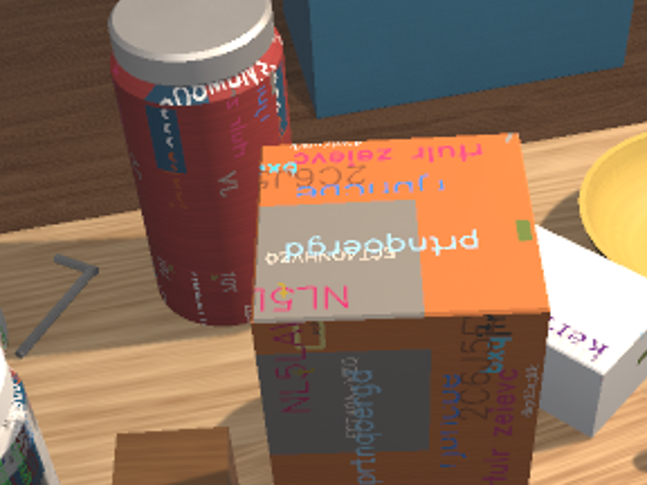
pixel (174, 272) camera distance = 53.1 centimetres.
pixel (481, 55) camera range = 208.3 centimetres.
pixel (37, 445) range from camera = 40.3 centimetres.
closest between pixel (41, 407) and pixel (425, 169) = Pixel (425, 169).
